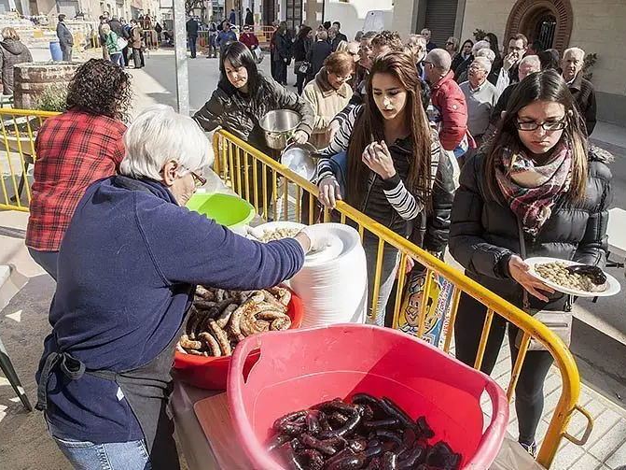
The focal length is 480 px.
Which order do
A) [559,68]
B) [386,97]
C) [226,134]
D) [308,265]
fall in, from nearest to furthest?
[308,265] < [386,97] < [226,134] < [559,68]

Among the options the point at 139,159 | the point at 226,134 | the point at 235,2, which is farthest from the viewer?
the point at 235,2

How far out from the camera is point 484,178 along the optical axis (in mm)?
2294

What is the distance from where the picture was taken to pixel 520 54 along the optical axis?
7.92 meters

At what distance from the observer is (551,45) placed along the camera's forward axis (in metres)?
14.0

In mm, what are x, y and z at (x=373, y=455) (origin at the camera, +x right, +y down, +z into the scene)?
(192, 698, 1521)

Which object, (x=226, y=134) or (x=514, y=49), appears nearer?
(x=226, y=134)

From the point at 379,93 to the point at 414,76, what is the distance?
203 millimetres

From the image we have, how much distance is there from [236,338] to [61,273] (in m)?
0.74

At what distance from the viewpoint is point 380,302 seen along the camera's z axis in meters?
2.93

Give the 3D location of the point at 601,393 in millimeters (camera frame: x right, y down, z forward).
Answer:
(2059, 1133, 3461)

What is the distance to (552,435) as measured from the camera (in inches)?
67.6

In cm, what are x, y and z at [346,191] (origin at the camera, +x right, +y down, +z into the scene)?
(20, -27, 290)

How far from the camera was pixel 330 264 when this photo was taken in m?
2.03

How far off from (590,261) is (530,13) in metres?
14.6

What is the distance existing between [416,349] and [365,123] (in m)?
1.46

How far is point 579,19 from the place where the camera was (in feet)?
42.1

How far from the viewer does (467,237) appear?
2385 mm

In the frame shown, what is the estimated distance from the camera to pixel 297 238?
2.06m

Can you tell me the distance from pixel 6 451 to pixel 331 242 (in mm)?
2203

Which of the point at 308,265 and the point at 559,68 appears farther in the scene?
the point at 559,68

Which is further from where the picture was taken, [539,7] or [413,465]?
[539,7]

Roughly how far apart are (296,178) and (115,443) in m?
1.91
